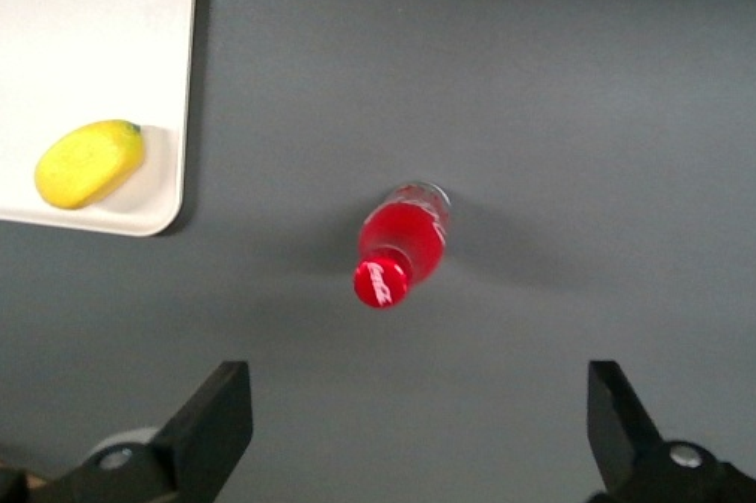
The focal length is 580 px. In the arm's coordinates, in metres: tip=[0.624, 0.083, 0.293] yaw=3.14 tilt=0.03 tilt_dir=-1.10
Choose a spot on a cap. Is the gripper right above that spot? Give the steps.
Cap: at (380, 281)
Spot straight below the gripper: (439, 229)
Gap right in the image ≈ -0.026 m
Gap up in the image ≈ -0.010 m
Image right, in the arm's axes = (cos(yaw), sin(yaw)) = (cos(3.14), sin(3.14)) = (-1.000, 0.002)
Image up, in the arm's axes = (-sin(yaw), cos(yaw)) = (-0.002, -1.000)
Move = gap right × image right + gap up × image up = -0.026 × (-1.000, 0.002) + (-0.010) × (-0.002, -1.000) = (0.026, 0.010) m
Goal = tip + move = (0.624, 0.083) + (0.026, 0.010) = (0.650, 0.093) m
Length of the move = √(0.026² + 0.010²) = 0.028 m
Lined up (within 0.02 m)? 0.028 ≥ 0.02, so no
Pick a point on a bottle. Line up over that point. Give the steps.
Bottle: at (404, 233)
Spot straight below the gripper: (439, 229)
Gap right in the image ≈ -0.018 m
Gap up in the image ≈ 0.005 m
Image right, in the arm's axes = (cos(yaw), sin(yaw)) = (cos(3.14), sin(3.14)) = (-1.000, 0.002)
Image up, in the arm's axes = (-sin(yaw), cos(yaw)) = (-0.002, -1.000)
Move = gap right × image right + gap up × image up = -0.018 × (-1.000, 0.002) + 0.005 × (-0.002, -1.000) = (0.018, -0.005) m
Goal = tip + move = (0.624, 0.083) + (0.018, -0.005) = (0.642, 0.078) m
Length of the move = √(0.018² + (-0.005)²) = 0.019 m
Already lined up (within 0.02 m)? 0.019 < 0.02, so yes
